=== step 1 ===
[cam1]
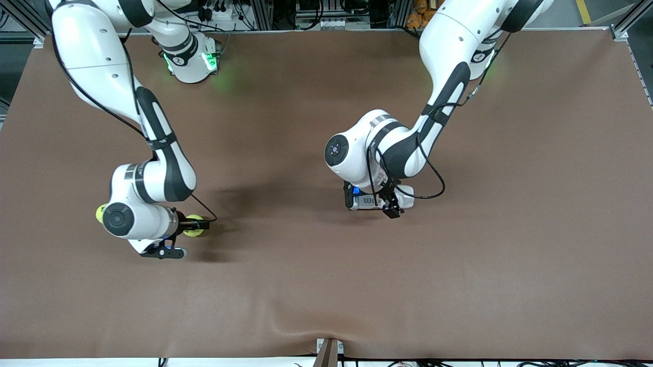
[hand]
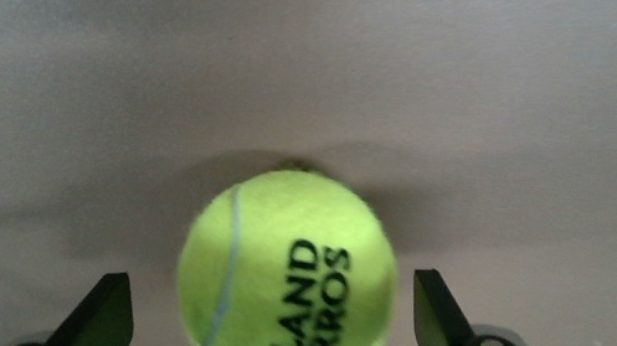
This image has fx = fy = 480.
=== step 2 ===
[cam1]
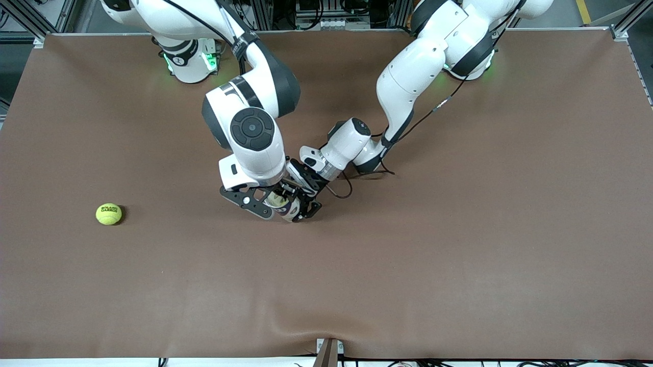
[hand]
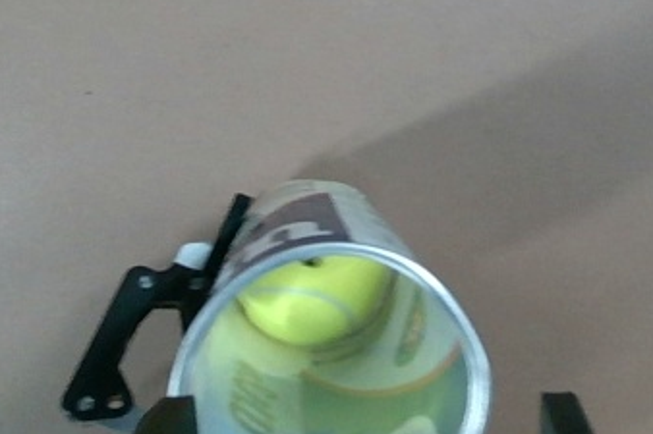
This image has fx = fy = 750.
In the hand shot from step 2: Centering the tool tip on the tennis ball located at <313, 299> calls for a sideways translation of 3.1cm left.
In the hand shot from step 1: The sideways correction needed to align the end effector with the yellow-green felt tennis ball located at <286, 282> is 0.6cm right.
